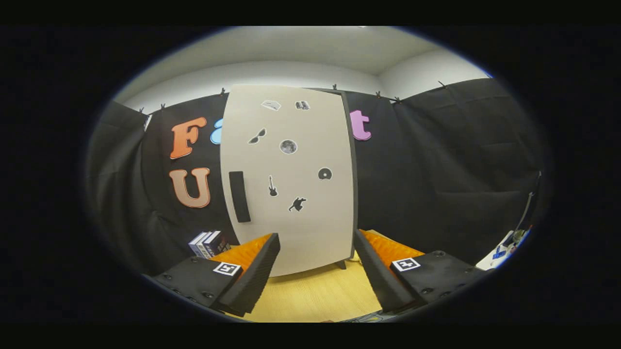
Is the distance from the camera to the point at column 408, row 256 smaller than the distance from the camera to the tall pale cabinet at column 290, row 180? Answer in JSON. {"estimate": true}
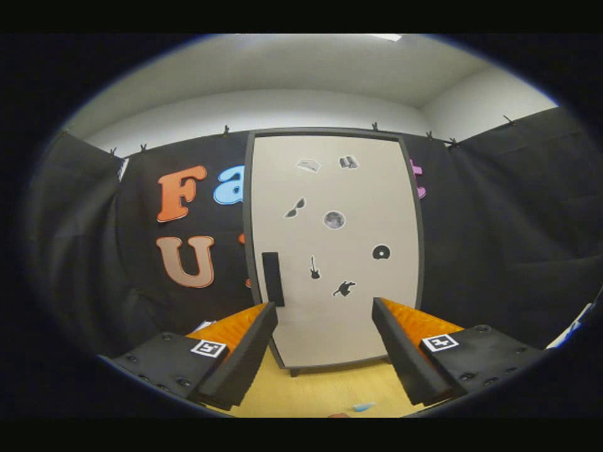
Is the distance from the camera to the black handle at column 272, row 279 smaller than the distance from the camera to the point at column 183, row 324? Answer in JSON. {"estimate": true}
